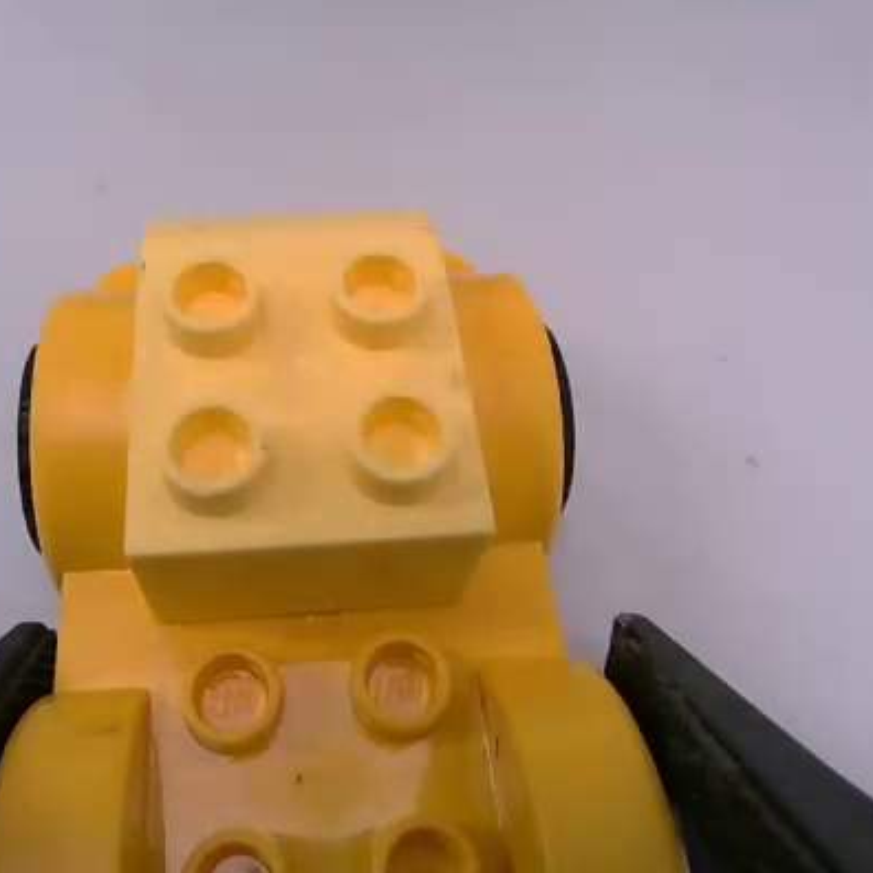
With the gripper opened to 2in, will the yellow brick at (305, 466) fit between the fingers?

Yes.

